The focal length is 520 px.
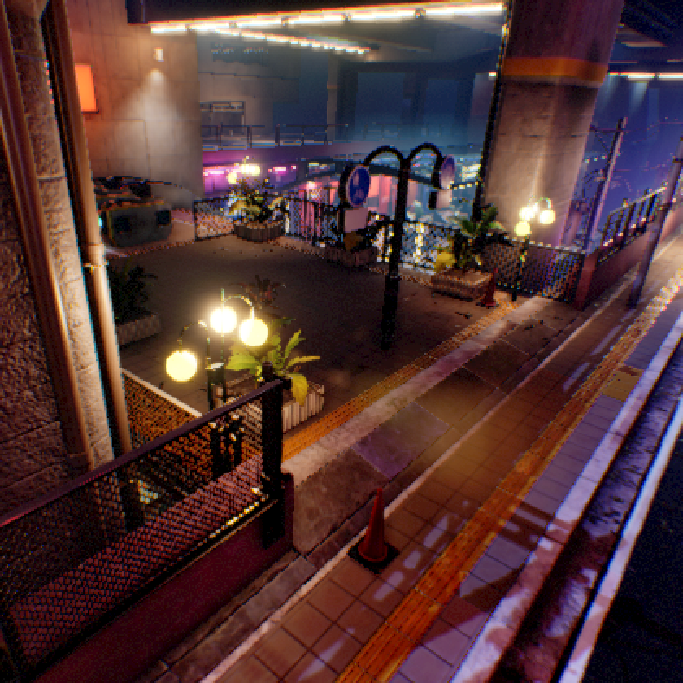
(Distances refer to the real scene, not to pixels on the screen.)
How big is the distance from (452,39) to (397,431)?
44825mm

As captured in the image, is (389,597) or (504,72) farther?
(504,72)

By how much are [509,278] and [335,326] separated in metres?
4.93

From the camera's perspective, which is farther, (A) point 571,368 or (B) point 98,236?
(A) point 571,368

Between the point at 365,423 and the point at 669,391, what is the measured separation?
6.00m

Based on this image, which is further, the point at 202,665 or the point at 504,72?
the point at 504,72

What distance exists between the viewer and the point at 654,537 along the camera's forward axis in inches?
244

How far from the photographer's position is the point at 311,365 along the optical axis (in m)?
8.79

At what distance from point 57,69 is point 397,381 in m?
6.03

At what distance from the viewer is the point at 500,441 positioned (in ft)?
24.3

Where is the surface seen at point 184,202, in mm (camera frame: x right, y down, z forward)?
(-6024, -5260, 19841)

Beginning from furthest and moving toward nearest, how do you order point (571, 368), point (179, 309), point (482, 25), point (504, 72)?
point (482, 25), point (504, 72), point (179, 309), point (571, 368)

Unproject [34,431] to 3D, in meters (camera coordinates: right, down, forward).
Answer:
(-2.61, 0.77, 4.25)

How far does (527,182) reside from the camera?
12607 mm

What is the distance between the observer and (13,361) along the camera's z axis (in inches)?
156

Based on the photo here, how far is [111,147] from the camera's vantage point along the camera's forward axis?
70.2 feet

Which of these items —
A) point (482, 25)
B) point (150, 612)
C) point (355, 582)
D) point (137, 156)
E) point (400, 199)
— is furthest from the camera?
point (482, 25)

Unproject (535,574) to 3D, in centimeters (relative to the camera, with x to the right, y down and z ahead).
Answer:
(196, 238, 528)

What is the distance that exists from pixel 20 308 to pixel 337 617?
3.77 meters

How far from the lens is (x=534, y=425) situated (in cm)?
786

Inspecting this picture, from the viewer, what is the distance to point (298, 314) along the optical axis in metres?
10.8

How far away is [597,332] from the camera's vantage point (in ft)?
37.3

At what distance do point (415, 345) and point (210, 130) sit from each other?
52.2 meters
